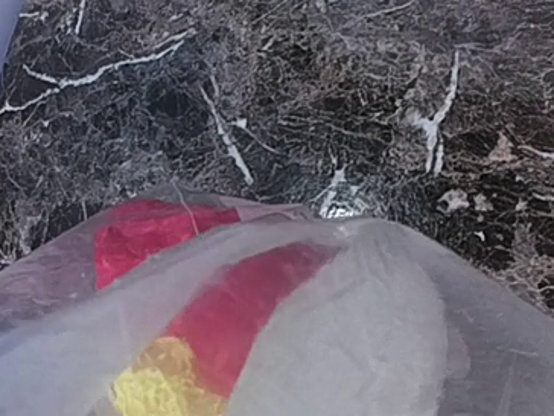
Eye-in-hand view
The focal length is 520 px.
Estimate, in the real 3D scene, the distance from the spot at pixel (130, 2) to the spot at pixel (209, 72). Measure in inches.
=> About 5.1 inches
How far away does the spot at pixel (180, 108) sit from the point where this was shot? Measure in inches.
=> About 14.1 inches
camera to the spot at pixel (209, 72) distance pls
Measure in inches.
=> About 13.8 inches
What is the direct line distance between the spot at pixel (78, 98) and the spot at pixel (434, 14)? Measure in inches.
=> About 11.8 inches
Depth of the spot at pixel (434, 14) from the viewer? Measure in inches.
=> About 10.9 inches
the spot at pixel (78, 98) or the spot at pixel (364, 174) nearer to camera
=> The spot at pixel (364, 174)
Looking at this photo, what's the depth of the spot at pixel (439, 275)? Measure in inches.
=> About 9.9 inches
How far back from the lens is the spot at pixel (130, 2)? Measure in inches.
=> About 16.3 inches
